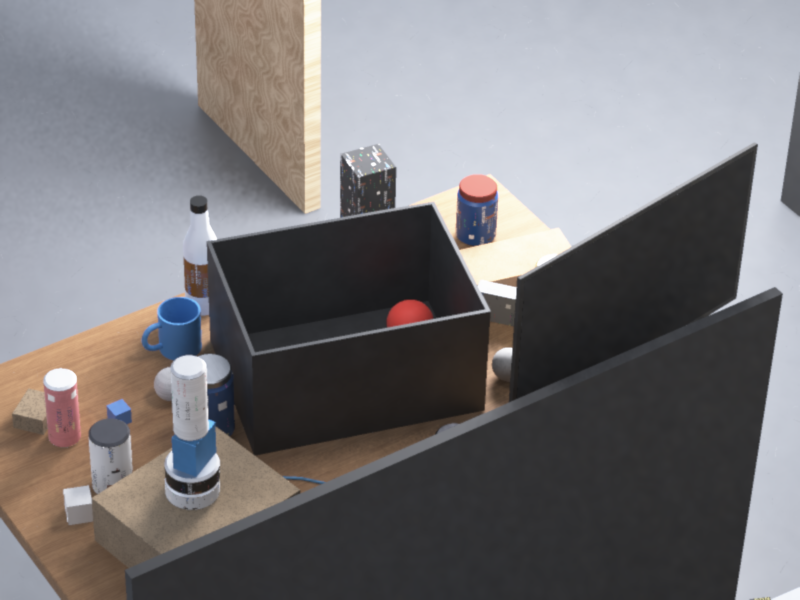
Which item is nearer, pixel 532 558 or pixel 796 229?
pixel 532 558

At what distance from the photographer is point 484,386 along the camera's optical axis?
424.2 cm

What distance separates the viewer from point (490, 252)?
4.525 meters

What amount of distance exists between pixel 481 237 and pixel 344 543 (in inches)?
36.71

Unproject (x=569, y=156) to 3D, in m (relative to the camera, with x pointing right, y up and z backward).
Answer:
(0.397, 0.336, -5.970)

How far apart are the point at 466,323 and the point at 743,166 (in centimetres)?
52.0

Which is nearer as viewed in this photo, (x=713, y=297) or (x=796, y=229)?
(x=713, y=297)

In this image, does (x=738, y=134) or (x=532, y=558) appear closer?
(x=532, y=558)

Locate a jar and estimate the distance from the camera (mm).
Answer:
(477, 210), 4551 mm

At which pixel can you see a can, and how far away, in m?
[109, 453], 4.031 m

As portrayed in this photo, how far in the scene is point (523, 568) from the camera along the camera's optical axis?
4132mm

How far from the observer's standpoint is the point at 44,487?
411.7 centimetres

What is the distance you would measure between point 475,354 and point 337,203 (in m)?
1.678

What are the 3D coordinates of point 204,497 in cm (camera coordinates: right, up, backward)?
(-30.2, -30.5, -393.6)

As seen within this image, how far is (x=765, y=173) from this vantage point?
5.936 meters

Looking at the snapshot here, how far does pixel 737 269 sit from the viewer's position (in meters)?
4.317

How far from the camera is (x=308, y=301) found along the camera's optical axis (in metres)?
4.404

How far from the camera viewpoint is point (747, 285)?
18.453 ft

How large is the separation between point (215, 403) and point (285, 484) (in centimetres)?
22.2
